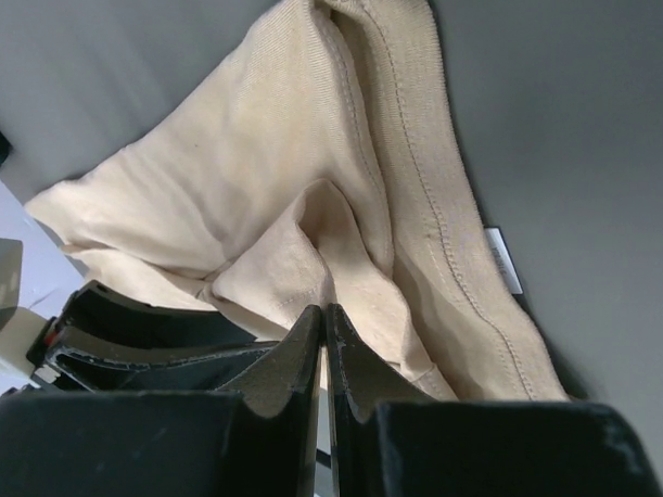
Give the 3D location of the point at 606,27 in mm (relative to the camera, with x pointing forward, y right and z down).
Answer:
(100, 65, -52)

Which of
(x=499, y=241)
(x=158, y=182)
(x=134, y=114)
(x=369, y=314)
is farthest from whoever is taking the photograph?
(x=158, y=182)

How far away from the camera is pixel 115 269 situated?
0.504 m

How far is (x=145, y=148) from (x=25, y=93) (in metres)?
0.199

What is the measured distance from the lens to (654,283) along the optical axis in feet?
0.426

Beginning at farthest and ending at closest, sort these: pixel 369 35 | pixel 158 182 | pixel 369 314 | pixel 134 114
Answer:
pixel 158 182, pixel 134 114, pixel 369 314, pixel 369 35

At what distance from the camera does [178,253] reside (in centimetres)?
36.4

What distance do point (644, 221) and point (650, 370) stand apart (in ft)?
0.209

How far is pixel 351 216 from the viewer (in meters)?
0.177

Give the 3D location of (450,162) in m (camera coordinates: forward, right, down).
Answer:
(0.146, 0.041, -0.030)

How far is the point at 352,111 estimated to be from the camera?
5.62 inches

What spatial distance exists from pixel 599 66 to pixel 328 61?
7.4 cm

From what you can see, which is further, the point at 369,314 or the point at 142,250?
the point at 142,250

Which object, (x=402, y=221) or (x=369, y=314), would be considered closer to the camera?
(x=402, y=221)

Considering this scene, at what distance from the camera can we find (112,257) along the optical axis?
478 millimetres

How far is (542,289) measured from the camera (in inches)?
6.19

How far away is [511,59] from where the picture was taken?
0.117 metres

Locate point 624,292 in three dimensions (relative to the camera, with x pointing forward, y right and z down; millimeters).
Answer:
(137, 96, 14)

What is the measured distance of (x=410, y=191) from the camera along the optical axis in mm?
165

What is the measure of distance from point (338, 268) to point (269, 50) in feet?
0.312

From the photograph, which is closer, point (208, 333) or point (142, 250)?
point (208, 333)

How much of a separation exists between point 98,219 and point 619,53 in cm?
47.9

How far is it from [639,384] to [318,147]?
15.2 cm
